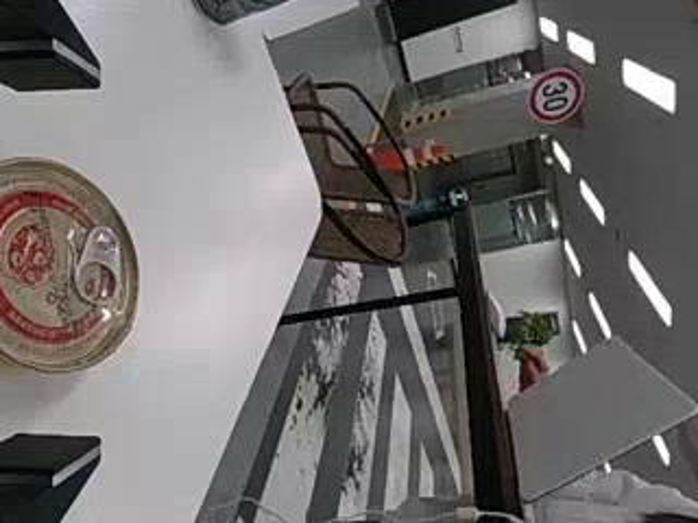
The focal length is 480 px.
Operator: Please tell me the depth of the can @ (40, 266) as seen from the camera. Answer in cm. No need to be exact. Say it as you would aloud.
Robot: sixteen centimetres
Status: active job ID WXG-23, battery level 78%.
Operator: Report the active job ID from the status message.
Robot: The active job ID is WXG-23.
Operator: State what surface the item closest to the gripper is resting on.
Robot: It is resting on a smooth white tabletop.
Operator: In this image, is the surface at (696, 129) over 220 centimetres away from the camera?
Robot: yes
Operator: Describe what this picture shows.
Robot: A sideways view from a gripper shows a round pull-tab can on a white table between two dark gripper fingers, with a chair, a round 30 sign, a plant and ceiling lights in the room beyond.
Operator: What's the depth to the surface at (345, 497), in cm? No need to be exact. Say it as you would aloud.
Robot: two hundred fifty-three centimetres
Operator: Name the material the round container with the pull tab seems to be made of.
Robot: Shiny metal
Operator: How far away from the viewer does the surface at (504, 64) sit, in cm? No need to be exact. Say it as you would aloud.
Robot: seven hundred eighty-five centimetres
